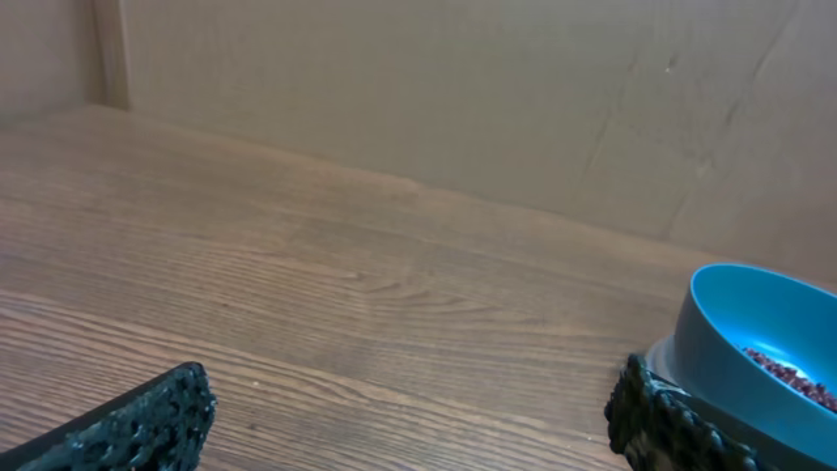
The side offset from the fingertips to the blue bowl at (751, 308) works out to 0.278 m to the right.
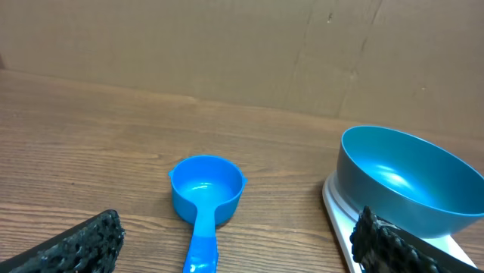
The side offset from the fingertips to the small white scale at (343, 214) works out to 0.128 m to the right.
